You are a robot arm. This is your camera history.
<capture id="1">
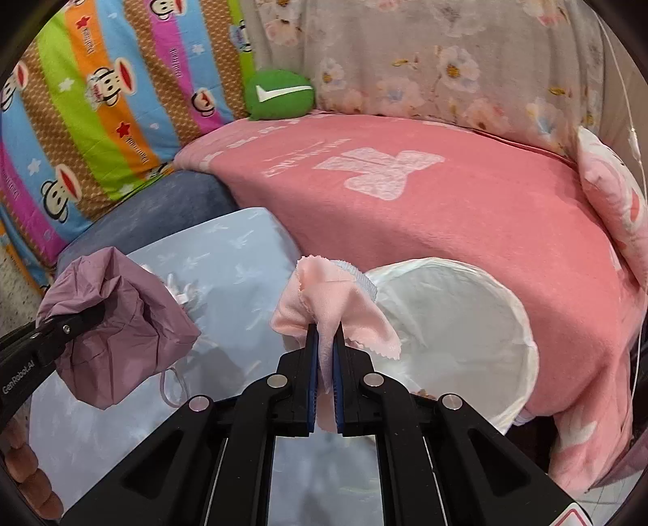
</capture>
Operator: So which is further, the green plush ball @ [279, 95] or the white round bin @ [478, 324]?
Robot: green plush ball
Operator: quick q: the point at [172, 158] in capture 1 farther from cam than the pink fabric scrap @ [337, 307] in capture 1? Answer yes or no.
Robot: Yes
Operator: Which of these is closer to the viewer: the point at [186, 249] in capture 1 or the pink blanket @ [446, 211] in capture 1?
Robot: pink blanket @ [446, 211] in capture 1
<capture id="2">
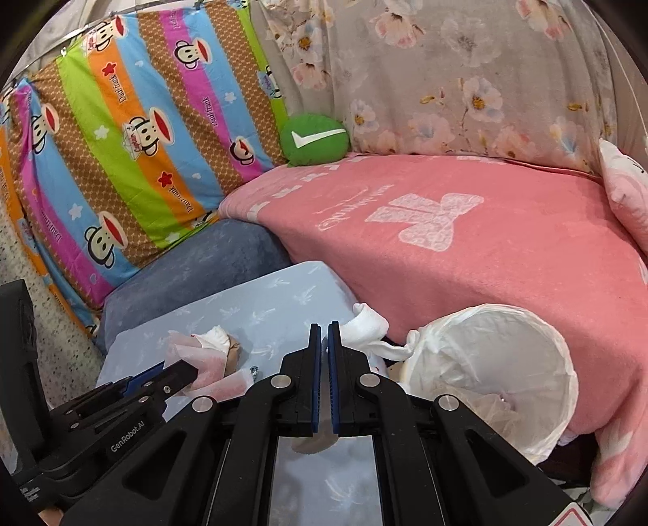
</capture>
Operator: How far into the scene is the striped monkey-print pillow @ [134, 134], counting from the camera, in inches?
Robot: 25.2
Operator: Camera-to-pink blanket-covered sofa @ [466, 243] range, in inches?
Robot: 15.9
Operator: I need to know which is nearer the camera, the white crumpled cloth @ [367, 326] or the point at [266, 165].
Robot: white crumpled cloth @ [367, 326]
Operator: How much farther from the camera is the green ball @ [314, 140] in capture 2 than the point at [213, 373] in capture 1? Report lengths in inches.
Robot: 34.6
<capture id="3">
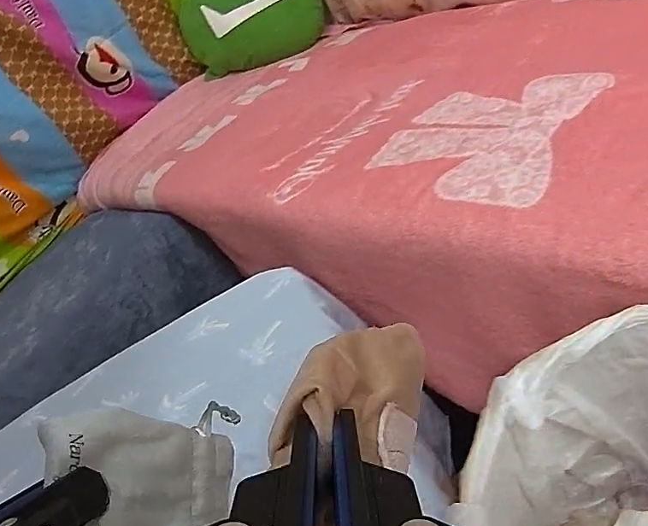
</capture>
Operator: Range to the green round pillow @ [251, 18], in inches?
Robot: 45.7
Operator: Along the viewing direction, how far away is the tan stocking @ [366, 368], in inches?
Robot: 5.5
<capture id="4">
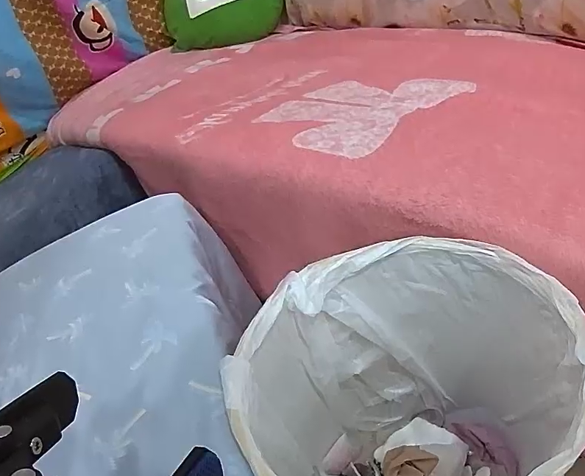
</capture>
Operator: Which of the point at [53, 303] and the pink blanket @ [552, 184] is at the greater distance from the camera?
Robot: point at [53, 303]
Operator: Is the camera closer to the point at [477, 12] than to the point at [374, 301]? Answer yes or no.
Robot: No
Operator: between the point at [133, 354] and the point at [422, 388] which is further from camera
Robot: point at [422, 388]
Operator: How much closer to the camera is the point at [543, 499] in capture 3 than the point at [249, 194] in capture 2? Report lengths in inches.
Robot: 26.1
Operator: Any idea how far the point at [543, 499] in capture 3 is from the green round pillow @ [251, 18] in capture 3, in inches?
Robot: 45.8
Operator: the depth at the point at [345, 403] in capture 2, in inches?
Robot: 2.9
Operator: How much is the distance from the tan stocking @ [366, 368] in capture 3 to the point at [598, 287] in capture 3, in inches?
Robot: 11.1
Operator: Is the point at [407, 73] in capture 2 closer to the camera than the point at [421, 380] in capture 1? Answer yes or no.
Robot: No
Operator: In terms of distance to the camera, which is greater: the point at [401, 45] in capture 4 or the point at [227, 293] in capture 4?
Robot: point at [401, 45] in capture 4
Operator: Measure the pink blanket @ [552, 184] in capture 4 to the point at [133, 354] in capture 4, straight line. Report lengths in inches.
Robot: 15.5
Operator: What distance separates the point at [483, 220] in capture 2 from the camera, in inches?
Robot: 17.5
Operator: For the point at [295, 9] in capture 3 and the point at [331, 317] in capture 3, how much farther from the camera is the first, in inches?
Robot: 27.0
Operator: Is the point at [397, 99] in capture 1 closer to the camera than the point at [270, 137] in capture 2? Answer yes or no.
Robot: Yes
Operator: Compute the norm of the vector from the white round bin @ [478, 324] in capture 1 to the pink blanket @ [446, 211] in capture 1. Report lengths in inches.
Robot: 7.2
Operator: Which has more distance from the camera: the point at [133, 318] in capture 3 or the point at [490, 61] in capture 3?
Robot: point at [133, 318] in capture 3
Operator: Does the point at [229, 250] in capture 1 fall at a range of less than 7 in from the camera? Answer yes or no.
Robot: No
